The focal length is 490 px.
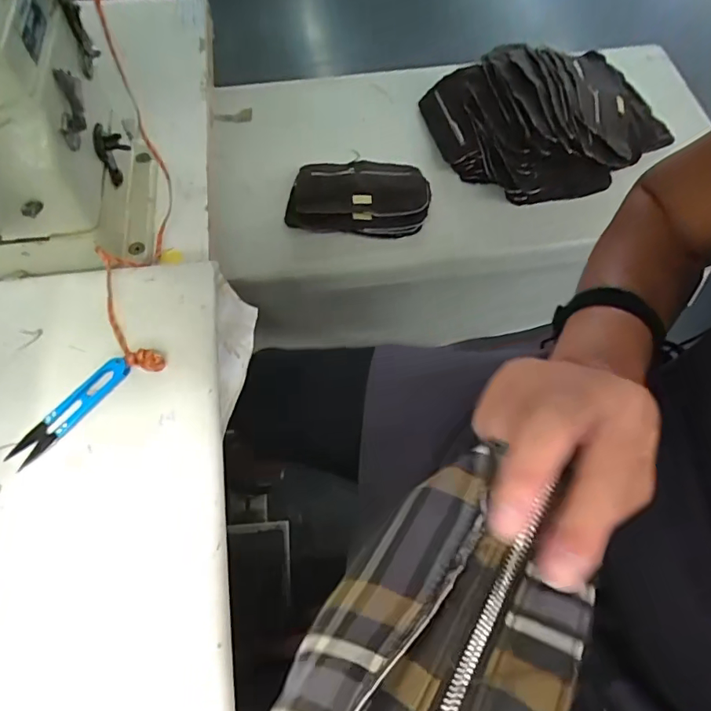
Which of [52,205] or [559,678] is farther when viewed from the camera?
[52,205]

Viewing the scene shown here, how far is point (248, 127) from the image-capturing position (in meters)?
0.874

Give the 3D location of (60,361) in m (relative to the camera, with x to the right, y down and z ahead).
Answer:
(-0.231, 0.005, 0.387)

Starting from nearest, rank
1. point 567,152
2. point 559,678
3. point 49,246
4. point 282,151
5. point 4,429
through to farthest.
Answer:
point 559,678
point 4,429
point 49,246
point 567,152
point 282,151

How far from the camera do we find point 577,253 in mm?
761

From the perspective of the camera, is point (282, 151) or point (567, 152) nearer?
point (567, 152)

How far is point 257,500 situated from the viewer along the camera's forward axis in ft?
3.442

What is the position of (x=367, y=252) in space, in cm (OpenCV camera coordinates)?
(1.8, -15.0, 71.7)

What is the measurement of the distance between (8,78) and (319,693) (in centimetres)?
38.0

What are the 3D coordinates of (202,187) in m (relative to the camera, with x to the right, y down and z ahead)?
(-0.160, -0.175, 0.515)

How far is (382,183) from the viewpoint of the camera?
2.485 feet

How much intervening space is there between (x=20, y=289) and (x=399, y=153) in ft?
2.929

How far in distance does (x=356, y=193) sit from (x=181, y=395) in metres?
0.476

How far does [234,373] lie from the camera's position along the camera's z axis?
43.8cm

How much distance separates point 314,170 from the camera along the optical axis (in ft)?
2.555

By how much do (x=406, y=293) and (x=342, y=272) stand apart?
0.407ft

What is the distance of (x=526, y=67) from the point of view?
0.761 m

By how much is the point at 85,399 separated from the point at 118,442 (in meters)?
0.042

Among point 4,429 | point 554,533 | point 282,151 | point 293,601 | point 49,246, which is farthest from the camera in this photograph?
point 282,151

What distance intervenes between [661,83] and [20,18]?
101.8cm

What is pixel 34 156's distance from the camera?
33.7 cm

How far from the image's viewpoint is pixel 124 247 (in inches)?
17.60

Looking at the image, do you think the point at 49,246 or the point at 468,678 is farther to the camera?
the point at 49,246
